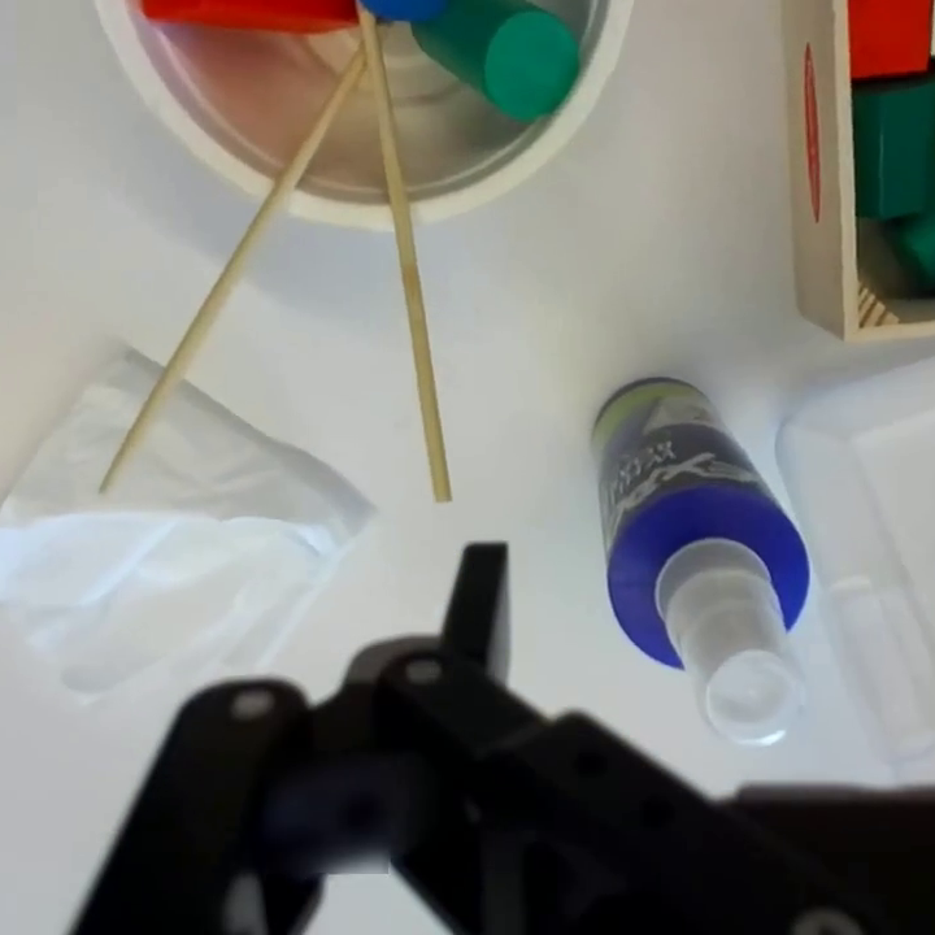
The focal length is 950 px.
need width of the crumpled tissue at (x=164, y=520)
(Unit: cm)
11.2
